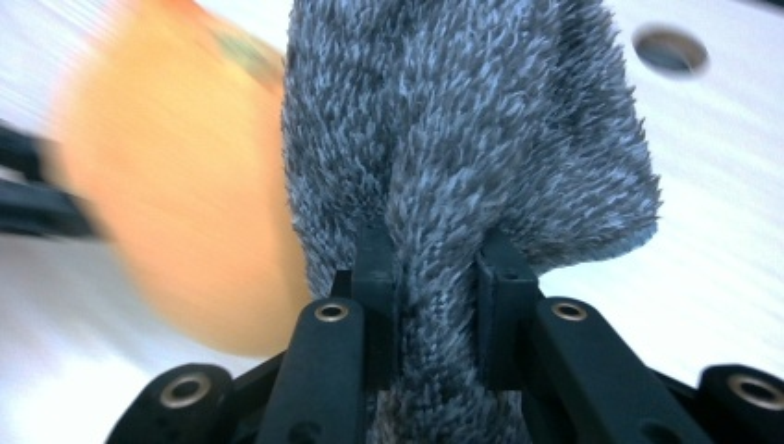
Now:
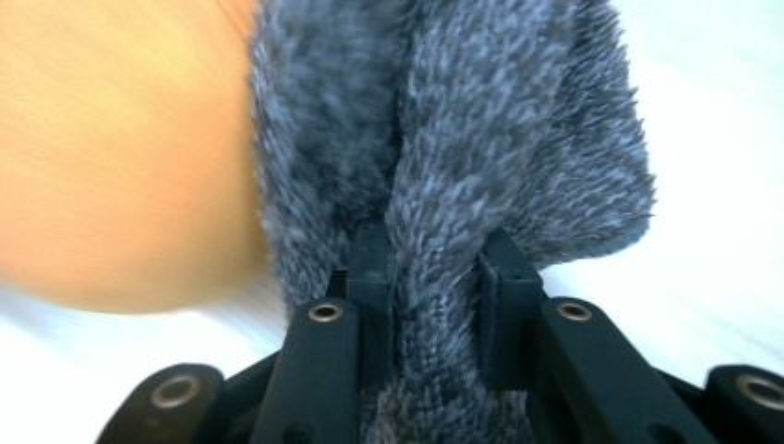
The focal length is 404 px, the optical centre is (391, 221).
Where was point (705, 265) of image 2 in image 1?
[707, 339]
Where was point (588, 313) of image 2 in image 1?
on the gripper
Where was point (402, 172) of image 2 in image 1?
moved
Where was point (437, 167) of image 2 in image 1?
moved
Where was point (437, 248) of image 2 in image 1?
moved
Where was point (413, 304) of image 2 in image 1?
moved
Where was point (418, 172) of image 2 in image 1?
moved
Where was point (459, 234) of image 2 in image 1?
moved
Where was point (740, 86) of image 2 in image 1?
[725, 187]
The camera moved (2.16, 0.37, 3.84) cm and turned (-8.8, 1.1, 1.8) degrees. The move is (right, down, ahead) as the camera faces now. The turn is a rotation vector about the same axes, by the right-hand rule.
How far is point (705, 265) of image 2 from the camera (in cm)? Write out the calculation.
Match in image 1: (707, 339)
Lens distortion: small
Corrected for the turn = (707, 339) rotated by (8.8, -1.1, -1.8) degrees = (688, 264)
Shift in x = 688 − 705 = -17 px
Pixels from centre = 688 − 391 = 297 px
Depth = (focal length × move right − pixels from centre × move ahead) ÷ shift = (404 × 2.16 − 297 × 3.84) ÷ (-17) = (872.64 − 1140.48) ÷ (-17) = -267.84 ÷ (-17) = 15.8 cm
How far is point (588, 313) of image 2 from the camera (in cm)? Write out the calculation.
Match in image 1: it moves with the camera, so can't triangulate
Estimated depth ≈ 6.9 cm
